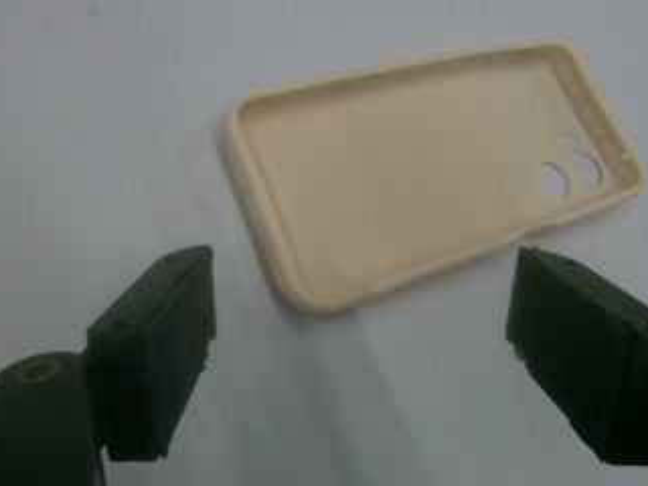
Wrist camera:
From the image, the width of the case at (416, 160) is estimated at 8.5 cm.
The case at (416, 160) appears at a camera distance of 17.5 cm.
